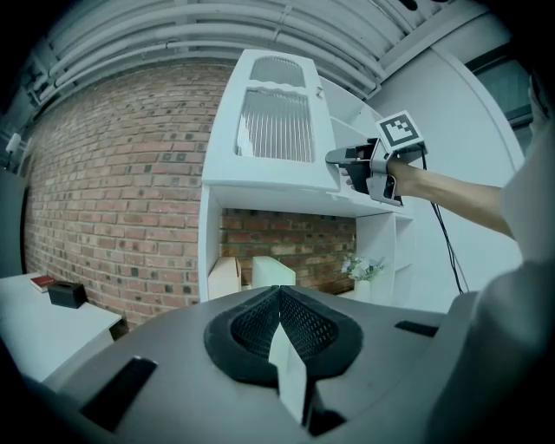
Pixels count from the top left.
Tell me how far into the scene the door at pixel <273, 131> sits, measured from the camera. 11.6in.
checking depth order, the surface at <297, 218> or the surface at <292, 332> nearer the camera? The surface at <292, 332>.
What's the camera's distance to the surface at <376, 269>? 18.1in.
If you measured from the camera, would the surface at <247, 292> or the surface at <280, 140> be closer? The surface at <247, 292>.
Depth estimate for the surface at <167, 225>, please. 17.7in.
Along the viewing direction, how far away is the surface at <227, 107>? 9.9in.
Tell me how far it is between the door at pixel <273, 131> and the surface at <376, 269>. 24.8in.
